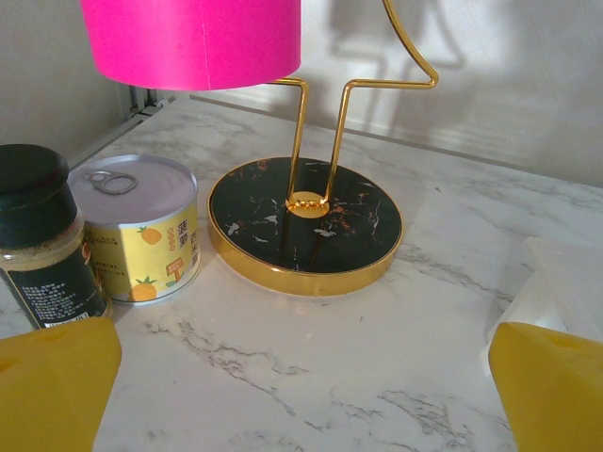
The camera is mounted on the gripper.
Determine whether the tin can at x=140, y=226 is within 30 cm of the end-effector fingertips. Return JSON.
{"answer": true}
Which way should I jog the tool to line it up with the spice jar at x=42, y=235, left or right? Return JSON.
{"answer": "left"}
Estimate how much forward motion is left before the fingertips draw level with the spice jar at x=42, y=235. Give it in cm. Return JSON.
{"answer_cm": 5.7}
